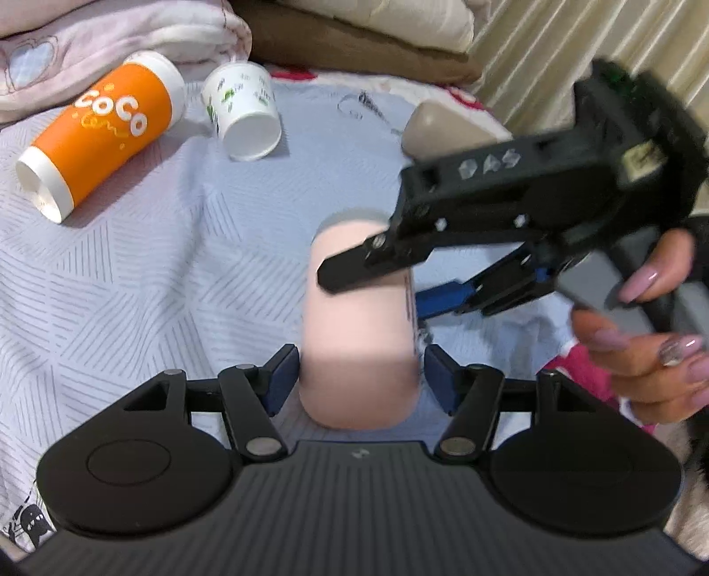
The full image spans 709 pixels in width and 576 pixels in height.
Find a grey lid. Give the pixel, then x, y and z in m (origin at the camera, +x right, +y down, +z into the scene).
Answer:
[356,216], at (-0.001, -0.029, 0.163)

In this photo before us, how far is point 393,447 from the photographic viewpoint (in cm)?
6.1

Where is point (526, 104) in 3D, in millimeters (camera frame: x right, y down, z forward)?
(587, -594, 933)

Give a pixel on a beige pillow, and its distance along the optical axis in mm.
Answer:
[447, 128], 328 mm

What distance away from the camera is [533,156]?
8.8 centimetres

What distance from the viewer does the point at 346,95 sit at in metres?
0.410

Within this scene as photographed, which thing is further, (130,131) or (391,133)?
(391,133)

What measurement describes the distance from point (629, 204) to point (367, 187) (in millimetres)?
230

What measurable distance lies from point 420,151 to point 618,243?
27.4cm

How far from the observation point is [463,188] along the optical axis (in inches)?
3.65

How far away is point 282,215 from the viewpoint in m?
0.233

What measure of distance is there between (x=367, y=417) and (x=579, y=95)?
0.180 m

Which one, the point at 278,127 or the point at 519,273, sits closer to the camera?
the point at 519,273

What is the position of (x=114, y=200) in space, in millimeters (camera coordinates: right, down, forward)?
(-170, -52, 180)

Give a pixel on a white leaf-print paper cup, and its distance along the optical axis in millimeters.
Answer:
(243, 110), 218 millimeters

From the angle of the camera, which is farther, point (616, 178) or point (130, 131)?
point (130, 131)

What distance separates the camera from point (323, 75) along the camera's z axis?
0.468 m

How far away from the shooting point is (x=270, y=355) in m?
0.170

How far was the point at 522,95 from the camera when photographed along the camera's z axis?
93.3 cm

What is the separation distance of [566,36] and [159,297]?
126.7 cm
